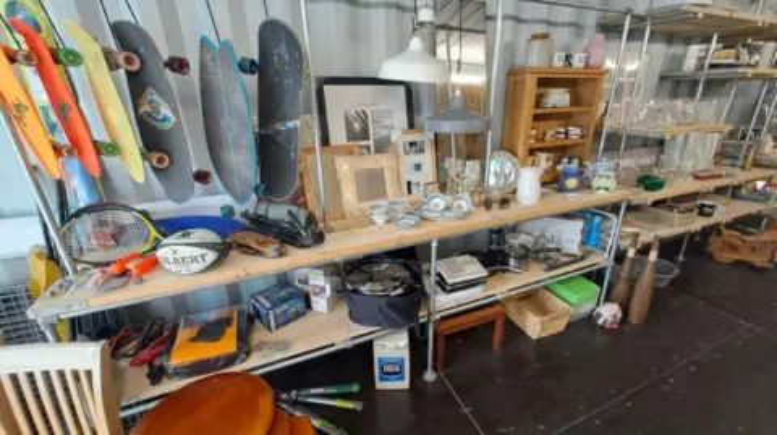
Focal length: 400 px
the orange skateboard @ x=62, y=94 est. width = 0.15 metres.
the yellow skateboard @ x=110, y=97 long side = 0.61 metres.
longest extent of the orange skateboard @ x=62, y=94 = 0.59 metres.
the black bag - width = 0.37 metres.
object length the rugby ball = 0.26 metres.
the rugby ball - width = 0.16 metres.
